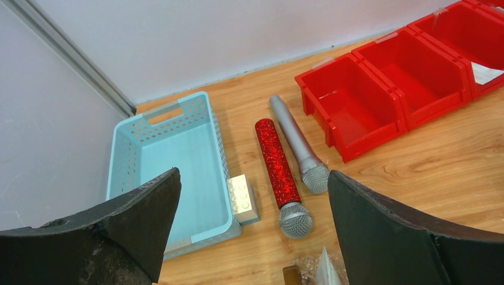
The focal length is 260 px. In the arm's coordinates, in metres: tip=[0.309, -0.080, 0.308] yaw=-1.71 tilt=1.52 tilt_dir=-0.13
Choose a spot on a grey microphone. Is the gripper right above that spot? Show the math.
Grey microphone: at (314, 170)
Spot straight below the gripper: (298, 259)
Error right in the image ≈ 0.035 m
Error up in the image ≈ 0.135 m
Image right, in the arm's axes = (cos(yaw), sin(yaw)) = (cos(-1.71), sin(-1.71)) = (-0.139, -0.990)
Image up, in the arm's axes = (-sin(yaw), cos(yaw)) = (0.990, -0.139)
Move = error right × image right + error up × image up = 0.035 × (-0.139, -0.990) + 0.135 × (0.990, -0.139) = (0.129, -0.053) m
Target = tip + move = (0.309, -0.080) + (0.129, -0.053) = (0.438, -0.133) m
Length of the move = √(0.129² + (-0.053)²) = 0.139 m
Lined up (within 0.02 m)? 0.139 ≥ 0.02, so no
